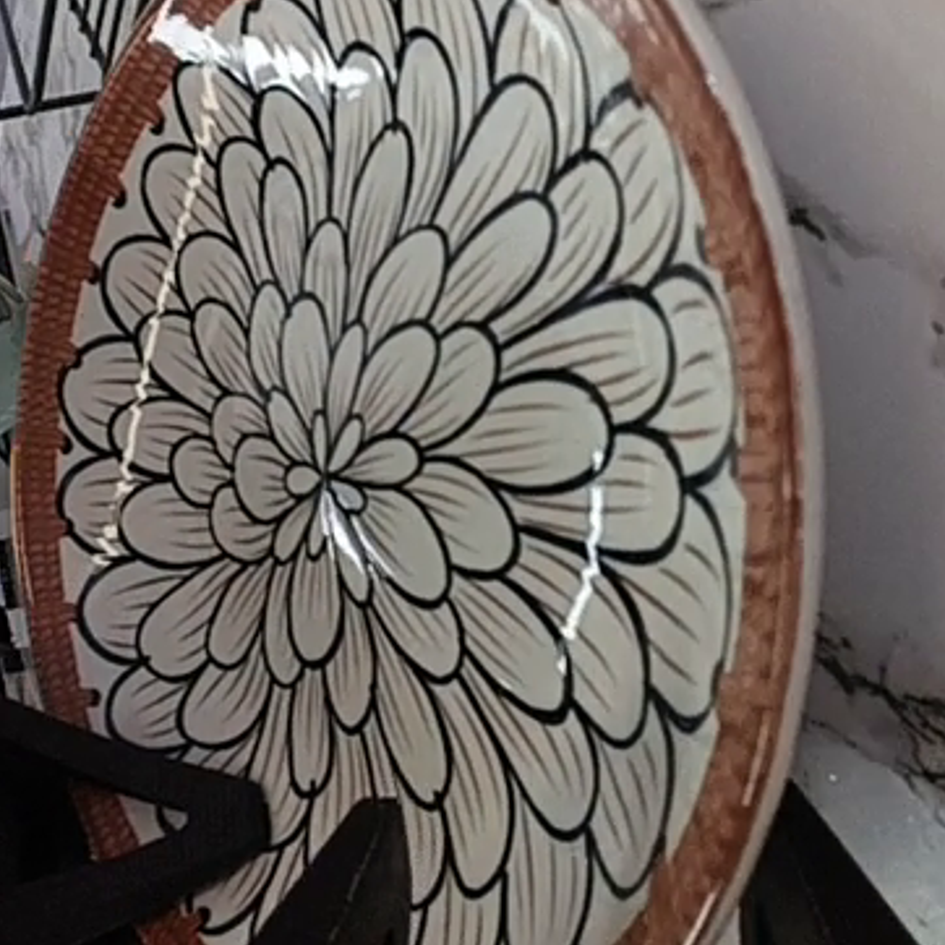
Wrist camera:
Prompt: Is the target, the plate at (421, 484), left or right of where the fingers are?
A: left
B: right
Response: A: left

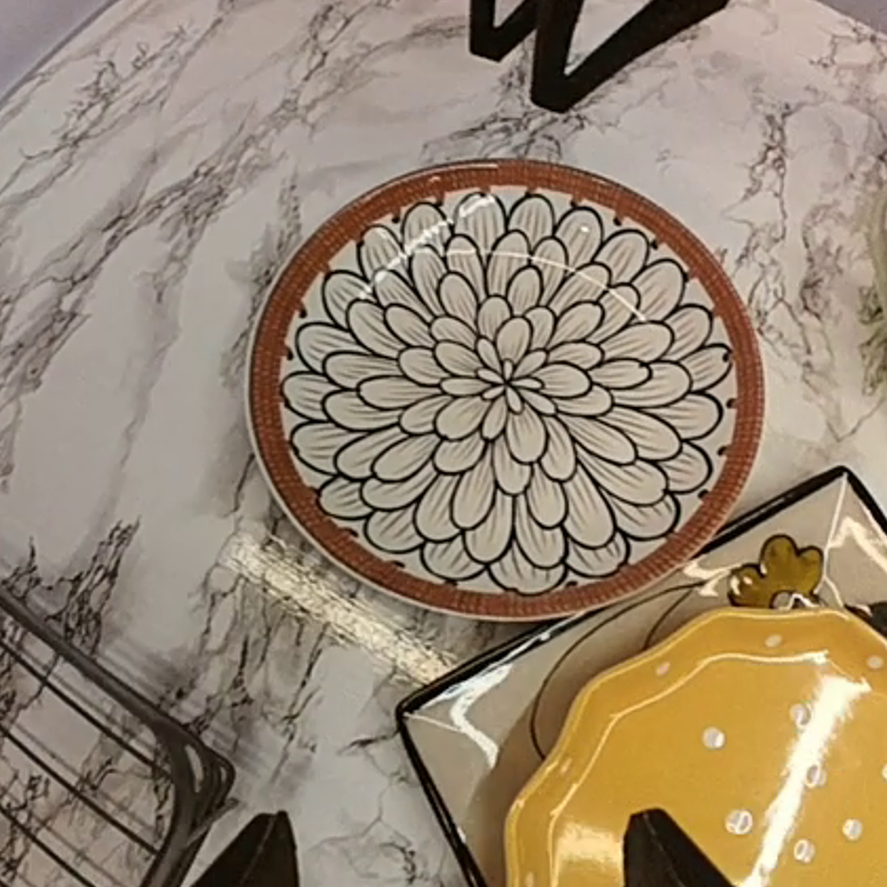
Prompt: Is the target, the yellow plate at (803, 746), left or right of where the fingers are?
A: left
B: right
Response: B: right

